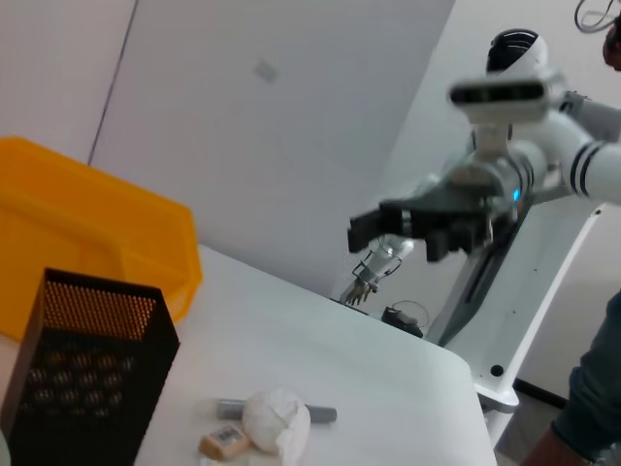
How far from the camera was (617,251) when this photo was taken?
2.683 m

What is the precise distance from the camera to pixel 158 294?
385 millimetres

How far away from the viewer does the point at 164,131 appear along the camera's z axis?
2.762 feet

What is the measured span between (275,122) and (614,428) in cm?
104.9

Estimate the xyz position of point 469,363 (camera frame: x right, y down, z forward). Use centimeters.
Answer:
(58.3, 45.3, 210.2)

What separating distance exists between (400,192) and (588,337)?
111.5cm

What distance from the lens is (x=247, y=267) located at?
0.820m

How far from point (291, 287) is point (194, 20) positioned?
1.262 ft

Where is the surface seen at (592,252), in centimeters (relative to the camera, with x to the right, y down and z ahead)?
(130.2, 7.9, 269.8)

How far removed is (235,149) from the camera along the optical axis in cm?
83.6

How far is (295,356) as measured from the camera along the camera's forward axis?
0.615 metres

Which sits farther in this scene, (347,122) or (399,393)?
(347,122)

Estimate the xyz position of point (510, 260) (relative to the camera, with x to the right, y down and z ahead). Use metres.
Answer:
(0.696, 0.085, 2.003)

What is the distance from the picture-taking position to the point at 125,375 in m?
0.319

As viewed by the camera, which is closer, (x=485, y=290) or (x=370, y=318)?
(x=370, y=318)

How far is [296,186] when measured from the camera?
838 millimetres

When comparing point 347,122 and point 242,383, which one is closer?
point 242,383

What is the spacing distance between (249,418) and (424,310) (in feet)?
7.447

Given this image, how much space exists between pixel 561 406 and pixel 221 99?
2.689m

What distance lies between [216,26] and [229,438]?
0.573 meters

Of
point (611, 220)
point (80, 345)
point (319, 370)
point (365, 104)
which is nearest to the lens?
point (80, 345)

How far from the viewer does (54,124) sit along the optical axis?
0.732m

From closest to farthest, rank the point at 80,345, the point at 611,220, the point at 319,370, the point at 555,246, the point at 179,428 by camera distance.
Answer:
the point at 80,345 → the point at 179,428 → the point at 319,370 → the point at 555,246 → the point at 611,220
